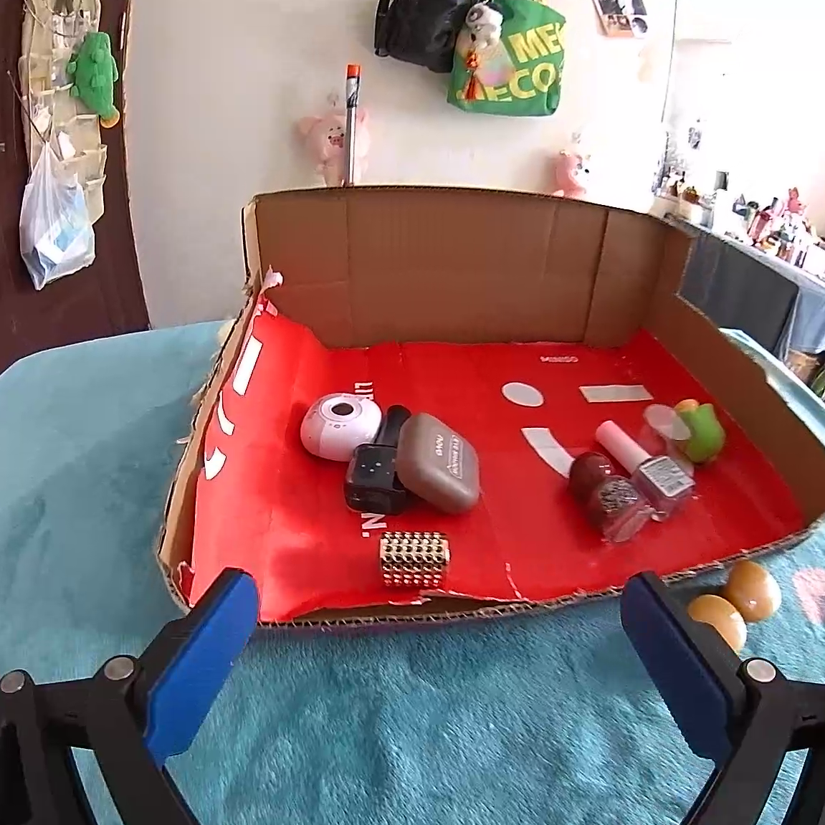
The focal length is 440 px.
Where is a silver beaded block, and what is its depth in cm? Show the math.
Location: (415, 558)
Endpoints: (379, 560), (449, 560)
Size in the image = 449 - 379 = 70 px
Physical size ≈ 3.1 cm
Distance = focal length * physical size / size in the image = 440 * 3.1 / 70 = 19.5 cm
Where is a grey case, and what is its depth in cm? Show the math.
Location: (441, 461)
Endpoints: (398, 439), (481, 491)
Size in the image = sqrt((481 - 398)^2 + (491 - 439)^2) = 98 px
Physical size ≈ 5.2 cm
Distance = focal length * physical size / size in the image = 440 * 5.2 / 98 = 23.3 cm
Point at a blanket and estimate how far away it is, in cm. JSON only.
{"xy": [441, 779], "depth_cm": 13.9}
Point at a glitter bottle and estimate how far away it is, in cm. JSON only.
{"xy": [613, 492], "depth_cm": 22.6}
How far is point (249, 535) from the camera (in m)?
0.194
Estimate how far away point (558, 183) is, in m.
1.202
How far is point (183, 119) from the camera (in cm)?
86.7
